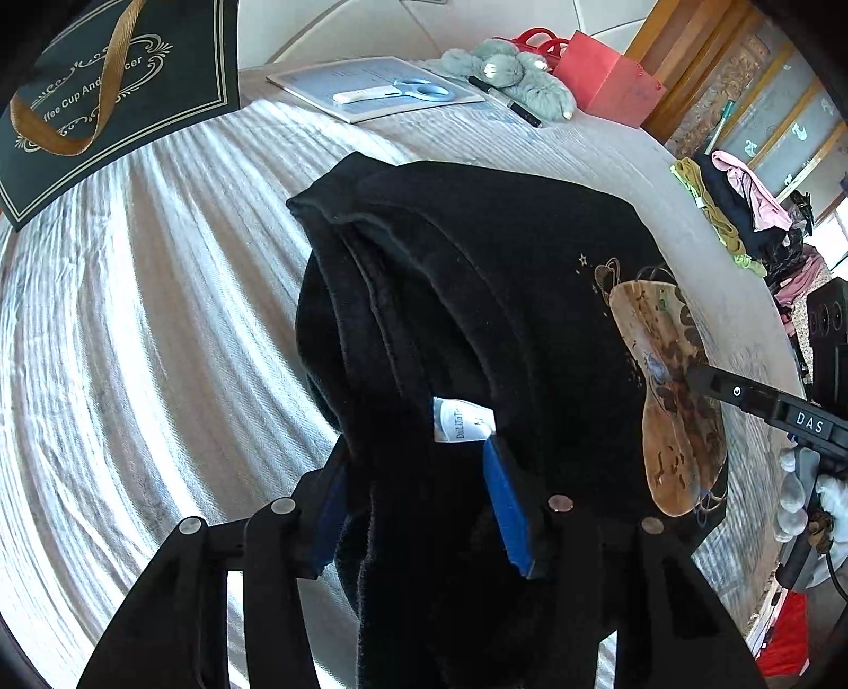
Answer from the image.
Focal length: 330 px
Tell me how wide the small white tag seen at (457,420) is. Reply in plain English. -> Width-wise, the small white tag seen at (457,420) comes in at 0.015 m.
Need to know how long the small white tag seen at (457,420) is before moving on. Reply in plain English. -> The actual length of the small white tag seen at (457,420) is close to 0.023 m.
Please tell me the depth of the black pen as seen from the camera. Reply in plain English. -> The z-distance from the camera to the black pen is 0.302 m.
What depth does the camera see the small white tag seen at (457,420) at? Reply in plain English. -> In this image, the depth of the small white tag seen at (457,420) is roughly 0.117 m.
